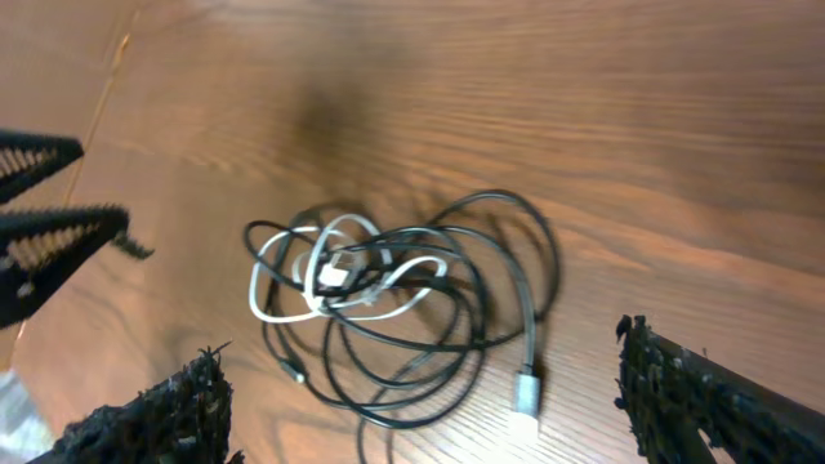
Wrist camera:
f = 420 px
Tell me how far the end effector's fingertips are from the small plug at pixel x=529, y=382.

7.6in

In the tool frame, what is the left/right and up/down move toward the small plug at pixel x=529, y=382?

right by 2.9in / down by 4.9in

